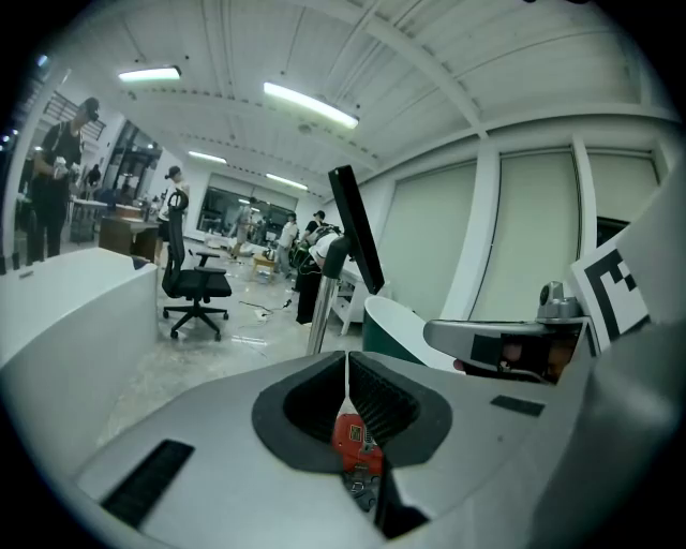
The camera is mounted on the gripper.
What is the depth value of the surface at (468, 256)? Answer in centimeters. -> 130.1 centimeters
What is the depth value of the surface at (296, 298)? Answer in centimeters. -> 278.6 centimeters
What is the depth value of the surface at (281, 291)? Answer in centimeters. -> 291.2 centimeters
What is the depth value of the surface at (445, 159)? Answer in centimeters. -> 173.6 centimeters
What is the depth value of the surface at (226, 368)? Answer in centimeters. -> 90.4 centimeters
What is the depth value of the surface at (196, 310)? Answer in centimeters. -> 112.7 centimeters
